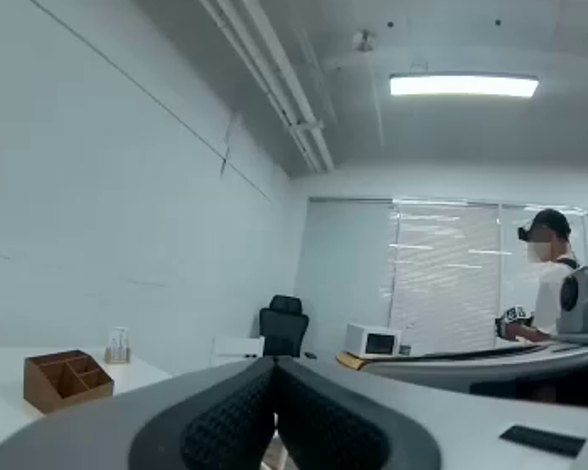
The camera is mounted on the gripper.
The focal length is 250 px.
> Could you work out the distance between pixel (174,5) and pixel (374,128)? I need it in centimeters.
267.2
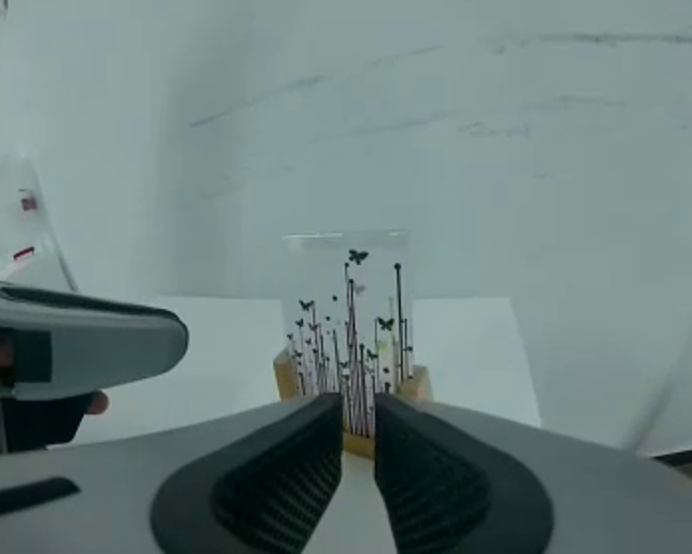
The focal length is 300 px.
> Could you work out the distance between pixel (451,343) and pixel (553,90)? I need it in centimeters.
40.0
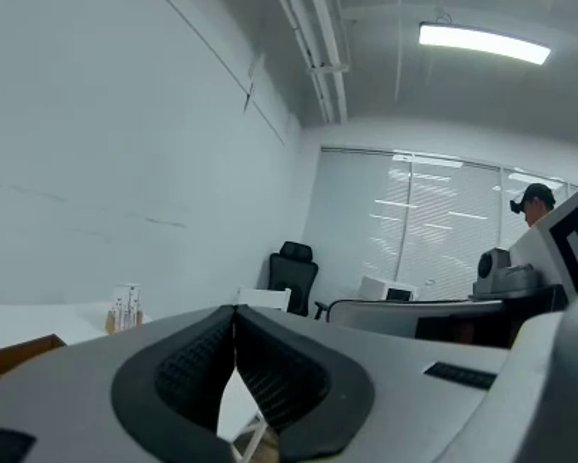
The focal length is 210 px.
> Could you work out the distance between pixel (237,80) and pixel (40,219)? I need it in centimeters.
146.2
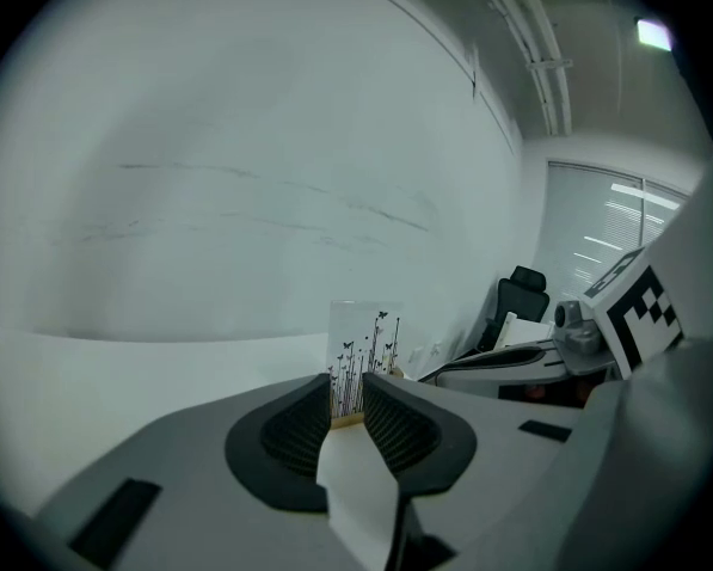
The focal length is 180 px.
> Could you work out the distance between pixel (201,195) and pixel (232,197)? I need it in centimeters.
7.3
